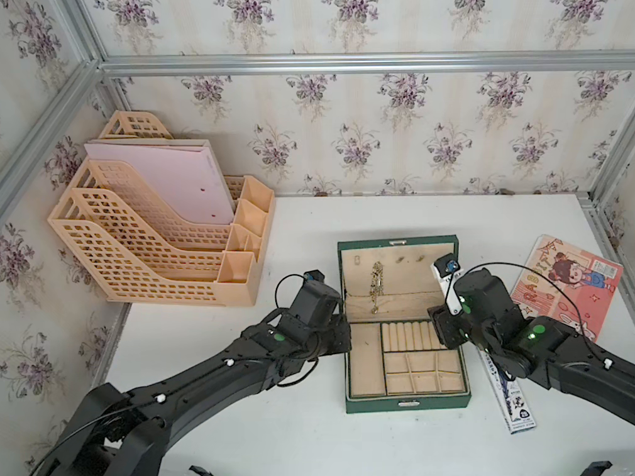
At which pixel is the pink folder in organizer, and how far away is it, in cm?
(192, 187), 97.0 cm
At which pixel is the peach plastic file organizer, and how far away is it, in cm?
(133, 255), 87.6 cm
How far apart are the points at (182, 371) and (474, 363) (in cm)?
60.5
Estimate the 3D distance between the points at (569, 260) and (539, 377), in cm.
59.4
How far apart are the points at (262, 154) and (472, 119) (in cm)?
53.2
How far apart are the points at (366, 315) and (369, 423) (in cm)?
20.4
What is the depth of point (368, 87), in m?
1.052
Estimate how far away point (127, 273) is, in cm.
93.3
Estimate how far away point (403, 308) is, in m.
0.934
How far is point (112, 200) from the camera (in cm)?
87.8
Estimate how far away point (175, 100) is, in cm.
106.5
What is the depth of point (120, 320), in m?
1.041
